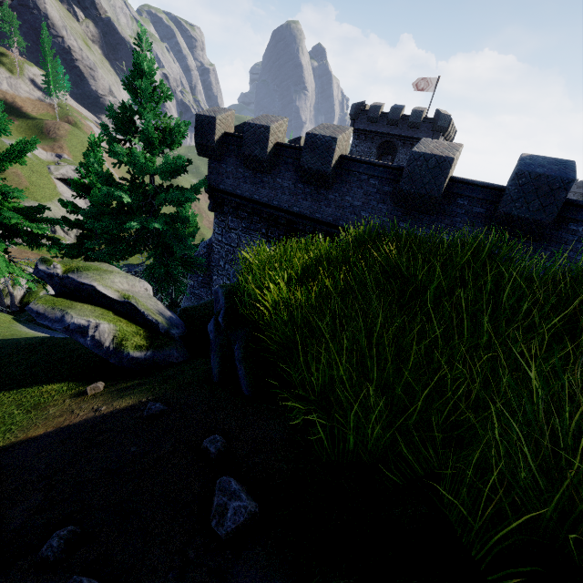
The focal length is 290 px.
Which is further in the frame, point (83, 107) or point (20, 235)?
point (83, 107)

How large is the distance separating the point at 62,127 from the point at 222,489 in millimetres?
80614

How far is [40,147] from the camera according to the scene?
5250cm

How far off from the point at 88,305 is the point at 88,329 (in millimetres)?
779

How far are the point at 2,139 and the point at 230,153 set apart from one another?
55.4 meters

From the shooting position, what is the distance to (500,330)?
2.72m

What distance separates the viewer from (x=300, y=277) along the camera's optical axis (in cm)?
492

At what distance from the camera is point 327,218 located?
12109 mm

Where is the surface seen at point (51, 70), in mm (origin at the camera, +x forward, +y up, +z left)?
(56250, 42627, 46318)

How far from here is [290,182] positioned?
12.5 metres

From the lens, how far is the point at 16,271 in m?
10.8

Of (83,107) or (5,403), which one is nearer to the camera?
(5,403)

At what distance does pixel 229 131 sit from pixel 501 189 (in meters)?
11.5

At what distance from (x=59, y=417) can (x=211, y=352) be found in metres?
1.97

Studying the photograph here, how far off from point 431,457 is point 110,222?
13758 millimetres

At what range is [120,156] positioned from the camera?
11.2 m

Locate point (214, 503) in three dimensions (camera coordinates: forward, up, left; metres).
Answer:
(1.73, -1.26, 0.46)

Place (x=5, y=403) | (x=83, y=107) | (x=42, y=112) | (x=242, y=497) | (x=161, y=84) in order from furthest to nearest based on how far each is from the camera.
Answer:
(x=83, y=107)
(x=42, y=112)
(x=161, y=84)
(x=5, y=403)
(x=242, y=497)

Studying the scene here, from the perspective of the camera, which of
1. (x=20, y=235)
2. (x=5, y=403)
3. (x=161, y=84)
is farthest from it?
(x=161, y=84)

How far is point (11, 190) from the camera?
955 cm

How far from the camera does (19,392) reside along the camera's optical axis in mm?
4445

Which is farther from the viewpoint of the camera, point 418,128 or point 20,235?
point 418,128

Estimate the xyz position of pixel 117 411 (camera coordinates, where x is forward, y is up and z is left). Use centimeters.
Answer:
(349, -143, 208)
